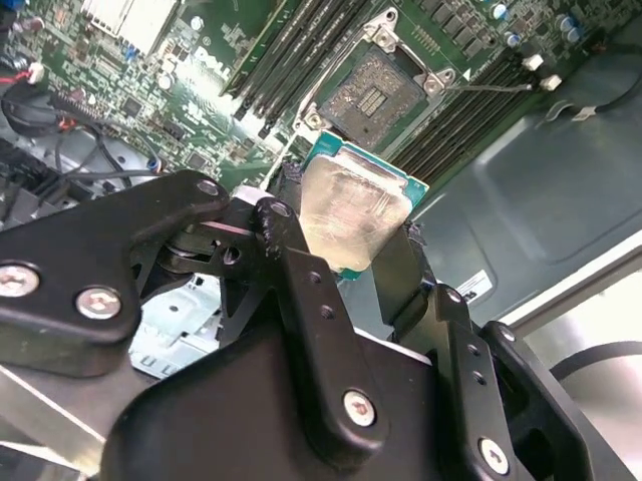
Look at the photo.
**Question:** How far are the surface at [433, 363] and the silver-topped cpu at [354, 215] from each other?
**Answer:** 6.8 cm

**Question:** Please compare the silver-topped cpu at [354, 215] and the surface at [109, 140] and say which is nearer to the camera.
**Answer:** The silver-topped cpu at [354, 215]

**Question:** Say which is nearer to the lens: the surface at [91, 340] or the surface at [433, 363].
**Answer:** The surface at [91, 340]

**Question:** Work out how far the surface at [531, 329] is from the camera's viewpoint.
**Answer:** 19.8 cm

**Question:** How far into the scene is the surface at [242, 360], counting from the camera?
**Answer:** 6.8 cm

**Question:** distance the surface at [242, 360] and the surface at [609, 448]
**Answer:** 8.2 cm

